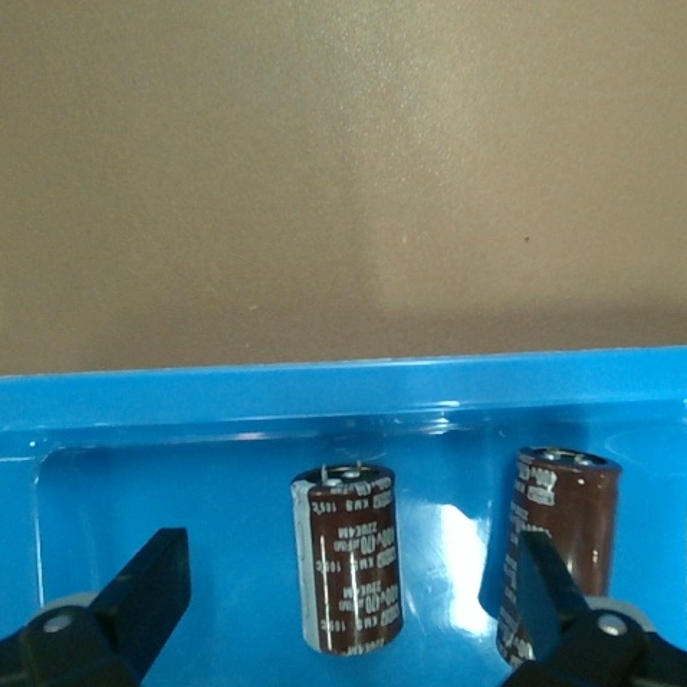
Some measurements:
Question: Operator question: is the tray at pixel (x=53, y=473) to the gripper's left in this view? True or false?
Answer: True

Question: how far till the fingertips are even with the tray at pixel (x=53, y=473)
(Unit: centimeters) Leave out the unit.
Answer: 1.0

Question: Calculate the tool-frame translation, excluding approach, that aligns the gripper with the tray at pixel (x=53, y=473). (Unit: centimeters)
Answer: 9.4 left, then 2.3 up

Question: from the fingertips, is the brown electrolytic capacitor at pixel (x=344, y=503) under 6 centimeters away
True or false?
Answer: True

